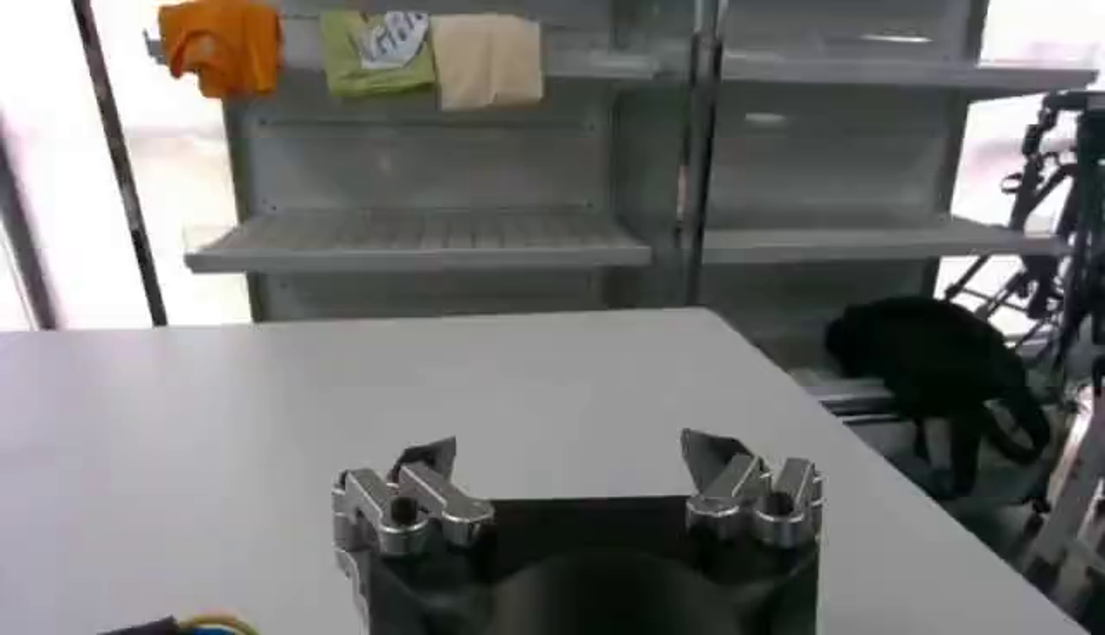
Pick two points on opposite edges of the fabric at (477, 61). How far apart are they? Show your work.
True size ≈ 18.8 cm
Endpoints: (435, 64), (540, 57)
Size in pixels = √((540 - 435)² + (64 - 57)²) = 105 px
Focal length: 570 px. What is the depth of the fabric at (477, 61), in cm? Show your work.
Distance from the camera = focal length · true size / size in pixels = 570 · 18.8 / 105 = 102.1 cm
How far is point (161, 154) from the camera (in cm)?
153.4
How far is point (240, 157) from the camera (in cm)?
135.9
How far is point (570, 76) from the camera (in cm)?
106.0
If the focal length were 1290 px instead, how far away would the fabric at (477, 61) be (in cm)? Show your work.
Distance from the camera = focal length · true size / size in pixels = 1290 · 18.8 / 105 = 231.0 cm
